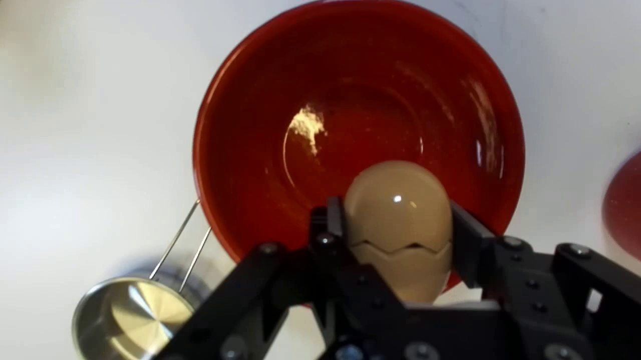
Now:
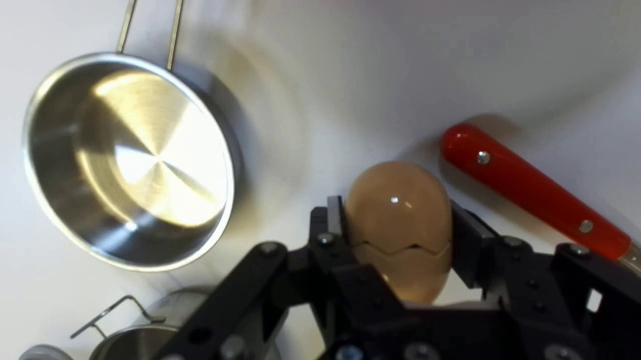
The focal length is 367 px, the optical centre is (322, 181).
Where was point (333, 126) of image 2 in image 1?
hidden
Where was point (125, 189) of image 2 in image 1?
[126, 339]
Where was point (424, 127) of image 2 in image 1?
hidden
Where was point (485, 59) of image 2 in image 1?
hidden
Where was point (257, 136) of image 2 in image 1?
hidden
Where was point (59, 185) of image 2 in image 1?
[84, 340]
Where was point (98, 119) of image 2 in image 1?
[119, 298]
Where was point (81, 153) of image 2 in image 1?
[102, 316]
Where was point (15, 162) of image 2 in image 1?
[46, 306]
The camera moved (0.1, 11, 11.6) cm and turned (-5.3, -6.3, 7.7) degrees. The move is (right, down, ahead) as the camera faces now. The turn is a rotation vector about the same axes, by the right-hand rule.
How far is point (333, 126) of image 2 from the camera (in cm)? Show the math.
Match in image 1: hidden, so can't triangulate
Depth: about 17.3 cm
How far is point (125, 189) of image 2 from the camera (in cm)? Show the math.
Match in image 1: (126, 339)
Lens distortion: small
Without the rotation = (126, 339) rotated by (5.3, 6.3, -7.7) degrees = (199, 314)
Parallax in y = 314 - 189 = 125 px
Pixels from centre = 314 - 181 = 133 px
Depth = (focal length * move down - pixels from centre * move ahead) / parallax = (367 * 11 - 133 * 11.6) / 125 = (4037 - 1542.8) / 125 = 2494.2 / 125 = 20.0 cm
